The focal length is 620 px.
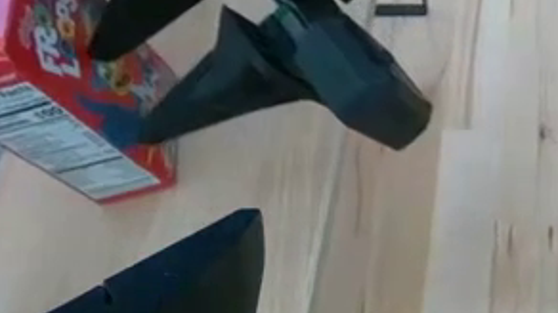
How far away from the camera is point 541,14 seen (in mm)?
470

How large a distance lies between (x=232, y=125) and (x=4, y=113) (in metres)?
0.110

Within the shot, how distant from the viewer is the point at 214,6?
0.379m

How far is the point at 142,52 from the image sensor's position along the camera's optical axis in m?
0.333

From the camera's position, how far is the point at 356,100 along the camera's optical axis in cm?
18.4

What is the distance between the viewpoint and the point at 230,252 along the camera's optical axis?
9.3cm

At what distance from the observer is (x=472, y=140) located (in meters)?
0.444

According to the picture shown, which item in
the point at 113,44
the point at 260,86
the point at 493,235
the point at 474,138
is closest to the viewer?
the point at 260,86

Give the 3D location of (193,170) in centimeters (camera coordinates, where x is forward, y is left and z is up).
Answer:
(33.2, 4.2, -0.7)

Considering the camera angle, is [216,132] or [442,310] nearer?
[216,132]

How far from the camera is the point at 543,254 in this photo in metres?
0.392

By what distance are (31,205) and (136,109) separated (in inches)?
3.48

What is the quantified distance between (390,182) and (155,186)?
0.190 m

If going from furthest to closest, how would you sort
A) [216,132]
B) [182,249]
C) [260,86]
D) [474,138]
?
1. [474,138]
2. [216,132]
3. [260,86]
4. [182,249]

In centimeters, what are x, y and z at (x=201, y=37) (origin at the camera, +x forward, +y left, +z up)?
(37.2, 4.4, 7.0)

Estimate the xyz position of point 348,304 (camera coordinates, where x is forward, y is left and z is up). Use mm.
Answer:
(425, -49, -101)

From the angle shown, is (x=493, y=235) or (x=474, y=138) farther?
(x=474, y=138)

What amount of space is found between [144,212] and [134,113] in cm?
5.2

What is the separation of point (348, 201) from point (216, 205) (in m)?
0.163

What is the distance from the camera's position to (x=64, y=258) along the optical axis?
0.334m

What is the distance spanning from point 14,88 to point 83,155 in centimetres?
5.4

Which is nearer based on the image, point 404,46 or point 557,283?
point 557,283

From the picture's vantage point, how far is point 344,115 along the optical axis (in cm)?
18.7
